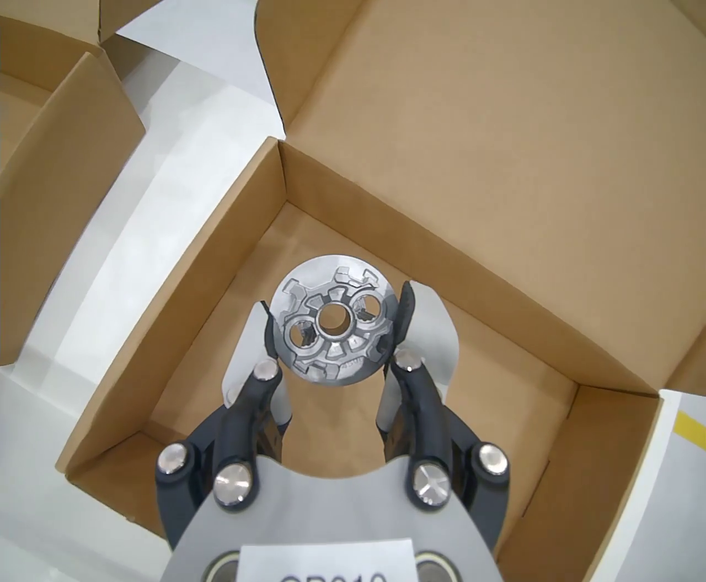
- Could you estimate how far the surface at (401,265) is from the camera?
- Roughly 0.209 meters from the viewpoint.
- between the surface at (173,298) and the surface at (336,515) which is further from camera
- It's the surface at (173,298).
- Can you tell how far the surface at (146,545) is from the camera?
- Somewhere near 0.176 meters.
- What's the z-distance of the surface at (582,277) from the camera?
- Maybe 0.151 meters.
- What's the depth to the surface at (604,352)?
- 0.160 meters or so.
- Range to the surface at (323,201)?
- 0.183 meters.
